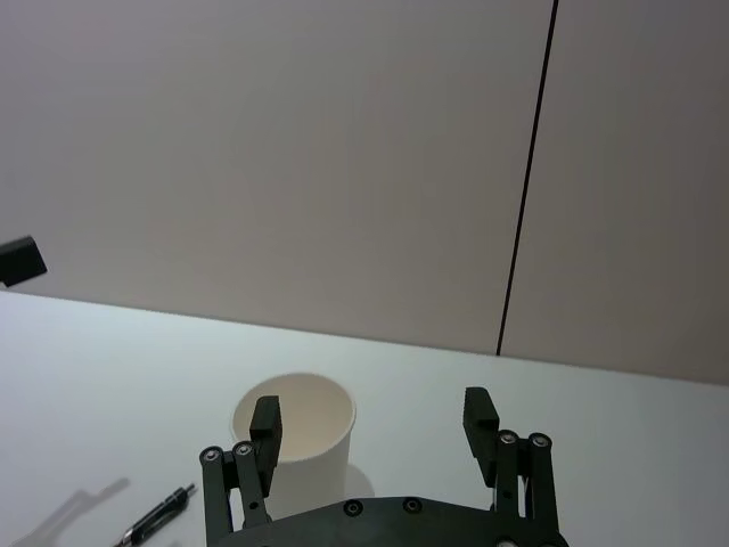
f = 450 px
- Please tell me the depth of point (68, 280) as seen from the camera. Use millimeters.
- Looks like 664 millimeters.
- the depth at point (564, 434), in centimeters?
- 44.6 centimeters or so.
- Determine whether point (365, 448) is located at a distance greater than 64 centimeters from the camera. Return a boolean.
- false
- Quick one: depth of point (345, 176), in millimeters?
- Its depth is about 496 millimeters.
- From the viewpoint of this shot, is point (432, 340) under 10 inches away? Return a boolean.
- false
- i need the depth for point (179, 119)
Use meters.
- Estimated at 0.509 meters.
